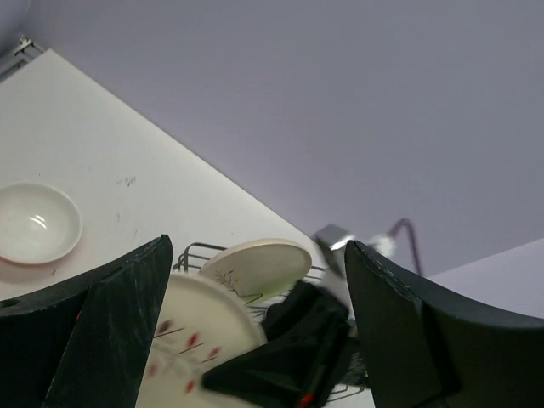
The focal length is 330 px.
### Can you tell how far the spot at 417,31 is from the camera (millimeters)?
531 mm

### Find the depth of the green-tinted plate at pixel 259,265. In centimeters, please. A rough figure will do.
56 cm

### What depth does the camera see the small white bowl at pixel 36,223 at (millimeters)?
471 mm

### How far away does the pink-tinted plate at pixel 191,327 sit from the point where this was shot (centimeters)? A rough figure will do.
25 cm

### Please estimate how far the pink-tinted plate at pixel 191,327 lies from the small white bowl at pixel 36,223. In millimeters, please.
361 mm

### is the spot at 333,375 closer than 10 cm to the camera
No

